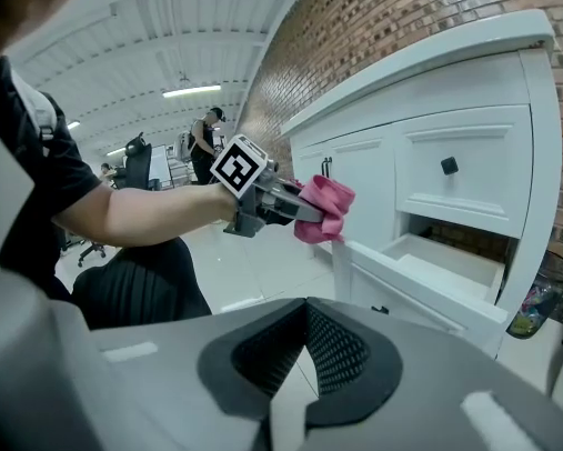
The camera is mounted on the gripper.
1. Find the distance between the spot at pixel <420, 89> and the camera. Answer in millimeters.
214 mm
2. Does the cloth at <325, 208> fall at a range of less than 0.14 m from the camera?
No
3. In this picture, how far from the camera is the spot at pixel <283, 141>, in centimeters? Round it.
212 cm
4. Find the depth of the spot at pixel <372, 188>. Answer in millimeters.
436 mm
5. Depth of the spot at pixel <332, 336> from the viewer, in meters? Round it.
0.08 m
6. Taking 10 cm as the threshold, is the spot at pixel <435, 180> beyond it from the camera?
Yes
